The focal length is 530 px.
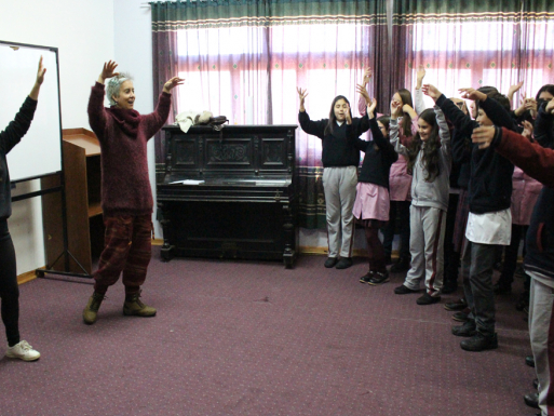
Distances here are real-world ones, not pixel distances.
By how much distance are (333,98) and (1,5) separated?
2896mm

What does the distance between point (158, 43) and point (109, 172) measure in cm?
248

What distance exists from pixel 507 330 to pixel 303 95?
8.47 ft

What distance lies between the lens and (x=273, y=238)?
495cm

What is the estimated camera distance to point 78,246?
4.49 m

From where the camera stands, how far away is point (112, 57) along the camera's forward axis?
5.52 m

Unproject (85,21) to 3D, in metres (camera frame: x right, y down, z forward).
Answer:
(-1.84, -1.80, 5.03)

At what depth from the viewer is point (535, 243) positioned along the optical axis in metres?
2.16

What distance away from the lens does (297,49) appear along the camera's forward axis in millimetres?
5048

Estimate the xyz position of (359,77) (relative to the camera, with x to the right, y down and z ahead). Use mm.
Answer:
(769, -1226, 4955)

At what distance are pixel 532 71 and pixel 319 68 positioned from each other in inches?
75.1

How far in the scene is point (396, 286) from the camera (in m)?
4.22

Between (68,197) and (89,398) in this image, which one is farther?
(68,197)

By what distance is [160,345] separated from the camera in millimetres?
3114

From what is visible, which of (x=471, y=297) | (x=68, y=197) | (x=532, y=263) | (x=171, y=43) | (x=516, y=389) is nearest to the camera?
(x=532, y=263)

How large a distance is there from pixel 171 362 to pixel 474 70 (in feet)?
12.2

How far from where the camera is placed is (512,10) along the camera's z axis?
185 inches

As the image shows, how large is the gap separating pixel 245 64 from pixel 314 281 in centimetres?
225

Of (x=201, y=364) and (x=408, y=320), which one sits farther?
(x=408, y=320)

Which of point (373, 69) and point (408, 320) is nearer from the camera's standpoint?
point (408, 320)

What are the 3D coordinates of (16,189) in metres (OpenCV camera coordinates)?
(-2.12, -0.15, 4.25)

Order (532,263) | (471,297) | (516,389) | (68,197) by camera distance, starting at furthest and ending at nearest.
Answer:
(68,197) > (471,297) > (516,389) > (532,263)

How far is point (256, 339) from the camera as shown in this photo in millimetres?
3204
